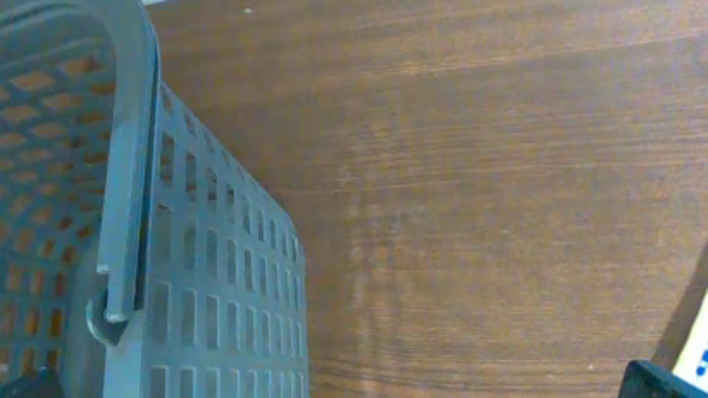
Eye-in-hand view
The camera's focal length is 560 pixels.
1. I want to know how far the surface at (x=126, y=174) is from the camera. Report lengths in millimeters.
~218 millimeters
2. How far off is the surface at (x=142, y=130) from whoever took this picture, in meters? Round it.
~0.22 meters
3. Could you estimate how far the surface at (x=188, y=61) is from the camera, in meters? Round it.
~0.62 meters
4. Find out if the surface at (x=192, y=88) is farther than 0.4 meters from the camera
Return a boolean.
true
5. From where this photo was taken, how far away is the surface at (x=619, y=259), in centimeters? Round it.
~41 centimeters
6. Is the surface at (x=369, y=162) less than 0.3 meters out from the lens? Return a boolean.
false
